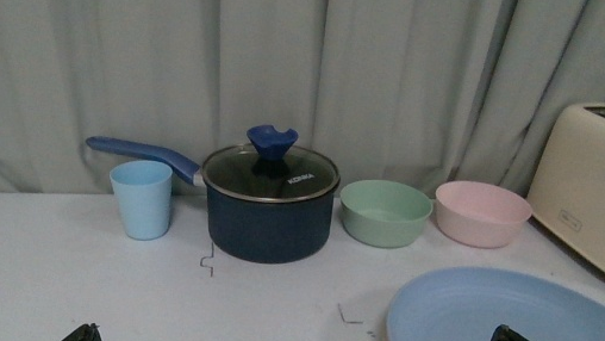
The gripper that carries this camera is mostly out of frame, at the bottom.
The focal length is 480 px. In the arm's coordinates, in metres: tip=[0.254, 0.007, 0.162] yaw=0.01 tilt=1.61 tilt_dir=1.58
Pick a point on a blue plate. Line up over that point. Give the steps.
Blue plate: at (446, 316)
Going straight down, the gripper lands: below the image
Gap right in the image ≈ 0.203 m
Gap up in the image ≈ 0.298 m
Image right, in the arm's axes = (cos(yaw), sin(yaw)) = (cos(0.01), sin(0.01)) = (1.000, 0.010)
Image up, in the arm's axes = (-sin(yaw), cos(yaw)) = (-0.010, 1.000)
Move = gap right · image right + gap up · image up = 0.203 · (1.000, 0.010) + 0.298 · (-0.010, 1.000) = (0.200, 0.300) m
New position = tip + move = (0.254, 0.007) + (0.200, 0.300) = (0.454, 0.307) m
Distance to move = √(0.200² + 0.300²) = 0.361 m
Lined up to begin with (within 0.02 m)? 0.361 ≥ 0.02, so no
